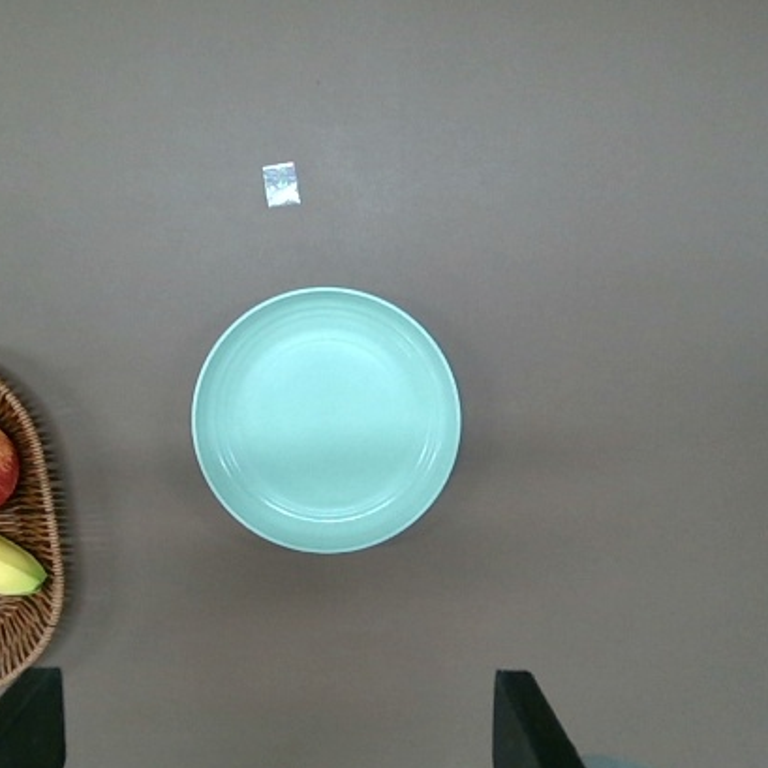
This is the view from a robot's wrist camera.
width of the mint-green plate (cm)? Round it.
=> 19
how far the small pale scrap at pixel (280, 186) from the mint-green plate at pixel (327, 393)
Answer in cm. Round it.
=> 16
